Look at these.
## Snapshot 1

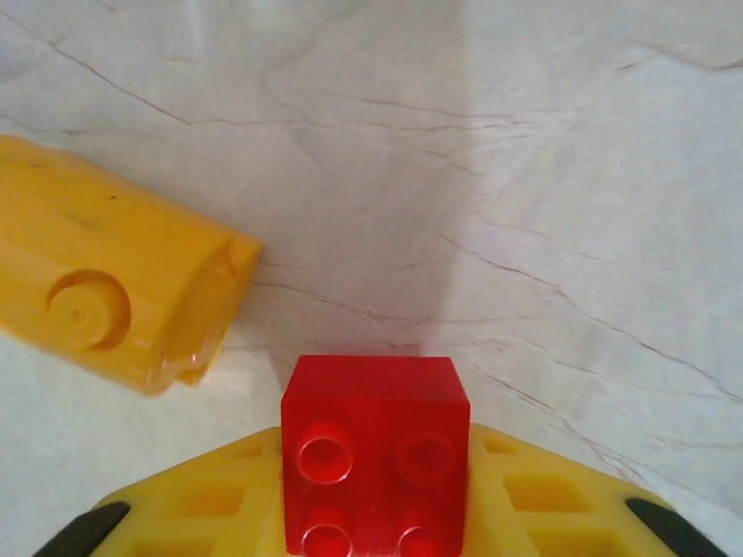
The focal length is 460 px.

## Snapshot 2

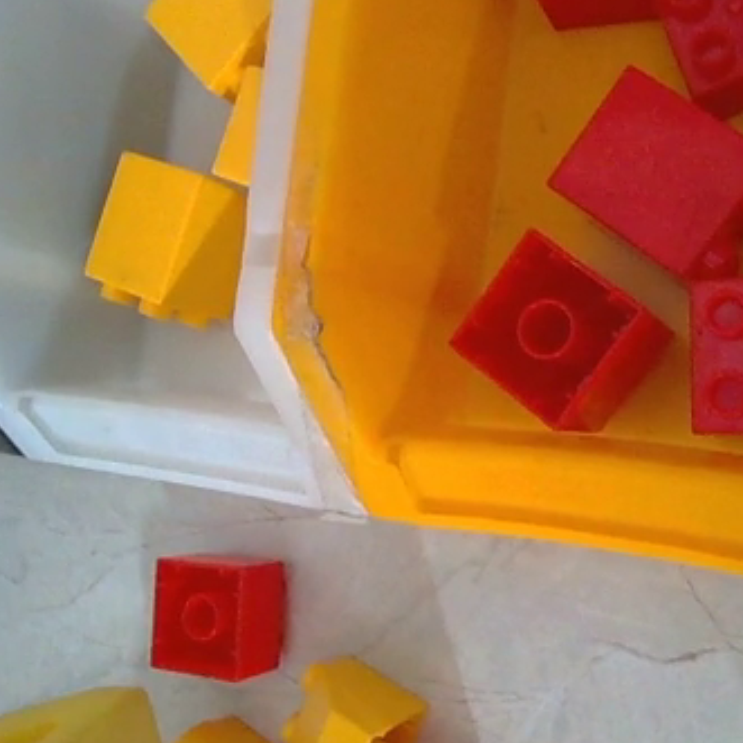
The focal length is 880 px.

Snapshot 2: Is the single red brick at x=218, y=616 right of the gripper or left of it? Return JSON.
{"value": "left"}
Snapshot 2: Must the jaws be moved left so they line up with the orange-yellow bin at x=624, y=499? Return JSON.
{"value": false}
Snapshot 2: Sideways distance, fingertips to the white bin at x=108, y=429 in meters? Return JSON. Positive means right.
{"right_m": -0.10}
